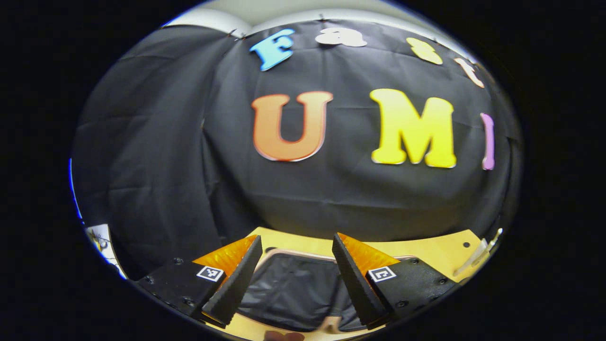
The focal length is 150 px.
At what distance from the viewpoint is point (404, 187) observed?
405 millimetres

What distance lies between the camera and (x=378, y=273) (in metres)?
0.06

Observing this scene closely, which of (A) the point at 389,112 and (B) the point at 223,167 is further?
(B) the point at 223,167

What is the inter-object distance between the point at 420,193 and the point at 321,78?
0.58 meters

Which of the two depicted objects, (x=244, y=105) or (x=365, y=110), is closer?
(x=365, y=110)

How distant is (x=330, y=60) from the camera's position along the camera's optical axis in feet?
1.42

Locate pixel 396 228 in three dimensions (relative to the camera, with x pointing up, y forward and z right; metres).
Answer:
(-0.229, 0.427, 0.339)

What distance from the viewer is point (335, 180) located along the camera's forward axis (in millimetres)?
477

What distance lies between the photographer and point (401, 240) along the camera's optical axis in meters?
0.43

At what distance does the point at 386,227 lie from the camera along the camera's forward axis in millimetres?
439

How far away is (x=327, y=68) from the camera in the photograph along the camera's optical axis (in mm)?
441

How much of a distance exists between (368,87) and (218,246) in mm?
1002

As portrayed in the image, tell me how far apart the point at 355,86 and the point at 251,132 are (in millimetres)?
437

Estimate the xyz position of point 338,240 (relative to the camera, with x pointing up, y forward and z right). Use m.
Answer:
(-0.071, 0.122, 0.033)

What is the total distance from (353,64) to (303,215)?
69.0 cm

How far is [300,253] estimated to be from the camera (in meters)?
0.35

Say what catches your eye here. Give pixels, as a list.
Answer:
- suitcase [293,289]
